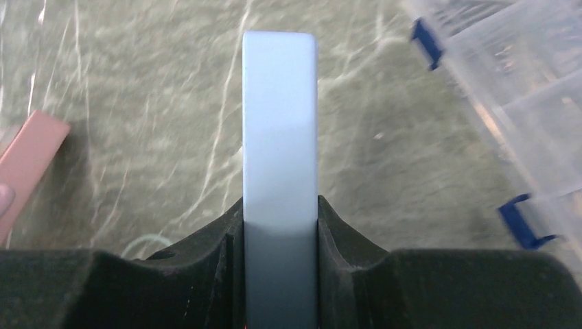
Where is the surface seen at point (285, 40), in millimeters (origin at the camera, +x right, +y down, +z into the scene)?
(-4, -45, 109)

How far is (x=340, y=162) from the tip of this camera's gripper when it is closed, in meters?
0.080

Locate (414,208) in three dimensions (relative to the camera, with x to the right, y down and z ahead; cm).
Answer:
(7.9, 3.0, 19.9)

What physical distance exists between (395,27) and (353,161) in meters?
0.111

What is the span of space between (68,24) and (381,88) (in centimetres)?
32.8

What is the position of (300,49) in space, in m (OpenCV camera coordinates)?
(0.002, -0.042, 0.109)

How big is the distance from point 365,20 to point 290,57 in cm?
15.7

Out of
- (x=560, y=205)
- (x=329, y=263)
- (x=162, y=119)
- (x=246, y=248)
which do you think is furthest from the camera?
(x=162, y=119)

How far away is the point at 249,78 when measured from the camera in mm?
108

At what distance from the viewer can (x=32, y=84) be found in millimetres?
303

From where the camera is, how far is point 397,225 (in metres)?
0.199

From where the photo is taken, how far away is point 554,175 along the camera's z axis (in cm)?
15.5

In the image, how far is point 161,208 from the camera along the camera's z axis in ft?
0.791

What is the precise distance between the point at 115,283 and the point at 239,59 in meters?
0.239

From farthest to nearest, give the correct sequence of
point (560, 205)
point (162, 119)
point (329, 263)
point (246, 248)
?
point (162, 119)
point (560, 205)
point (246, 248)
point (329, 263)

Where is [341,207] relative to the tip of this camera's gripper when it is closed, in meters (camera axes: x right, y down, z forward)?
(0.037, 0.012, 0.061)

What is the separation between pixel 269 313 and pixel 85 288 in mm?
80

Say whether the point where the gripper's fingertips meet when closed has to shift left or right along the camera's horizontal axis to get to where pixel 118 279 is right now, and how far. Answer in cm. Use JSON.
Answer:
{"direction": "left", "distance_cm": 1.9}

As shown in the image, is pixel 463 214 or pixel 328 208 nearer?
pixel 328 208

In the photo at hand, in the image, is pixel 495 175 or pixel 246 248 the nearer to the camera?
pixel 246 248

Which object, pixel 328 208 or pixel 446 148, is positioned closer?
pixel 328 208

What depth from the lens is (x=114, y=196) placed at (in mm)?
254

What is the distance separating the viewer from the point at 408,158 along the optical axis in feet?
0.678

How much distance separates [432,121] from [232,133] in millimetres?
151

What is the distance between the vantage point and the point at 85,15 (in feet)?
1.007

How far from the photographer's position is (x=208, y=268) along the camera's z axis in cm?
7.1

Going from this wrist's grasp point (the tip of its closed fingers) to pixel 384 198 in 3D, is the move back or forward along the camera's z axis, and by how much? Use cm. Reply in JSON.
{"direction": "forward", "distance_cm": 5.5}
